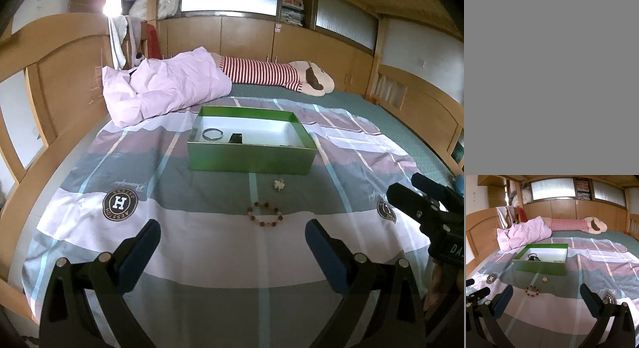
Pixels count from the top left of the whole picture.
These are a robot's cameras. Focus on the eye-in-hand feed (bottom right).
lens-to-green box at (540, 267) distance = 37 cm
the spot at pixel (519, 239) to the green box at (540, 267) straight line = 43 cm
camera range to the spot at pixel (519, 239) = 67 cm
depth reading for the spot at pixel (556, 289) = 31 cm
